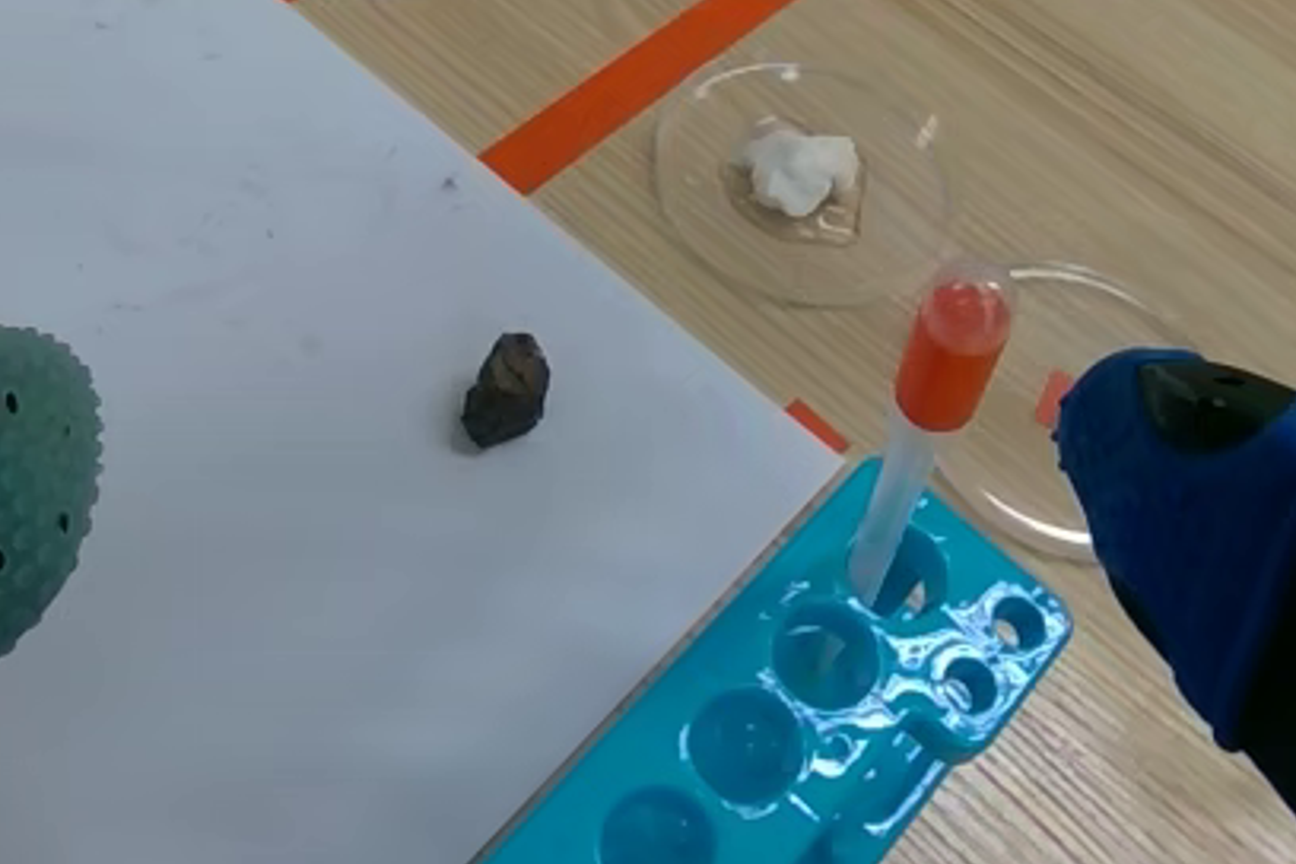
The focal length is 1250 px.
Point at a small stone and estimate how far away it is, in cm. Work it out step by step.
Pixel: (506, 392)
Edges: (476, 450), (539, 343)
Apparent span = √((539 - 476)² + (450 - 343)²) = 124 px
True span ≈ 3.1 cm
Depth = focal length · true span / apparent span = 1250 · 3.1 / 124 = 31.2 cm
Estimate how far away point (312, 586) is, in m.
0.289
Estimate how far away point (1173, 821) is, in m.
0.290
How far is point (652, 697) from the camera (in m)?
0.271
